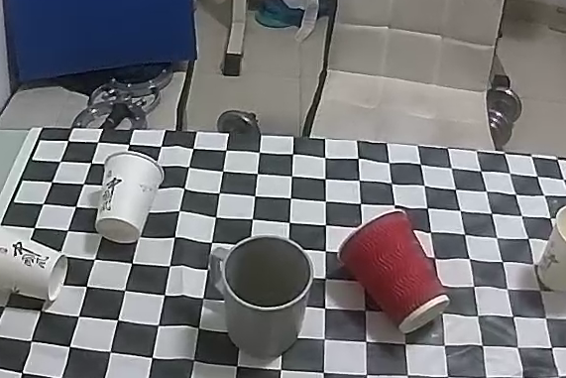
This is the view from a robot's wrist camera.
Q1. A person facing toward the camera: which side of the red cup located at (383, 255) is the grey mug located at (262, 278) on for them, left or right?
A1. Right

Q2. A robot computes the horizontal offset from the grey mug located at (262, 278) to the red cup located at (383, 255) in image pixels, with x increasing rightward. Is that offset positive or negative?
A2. Positive

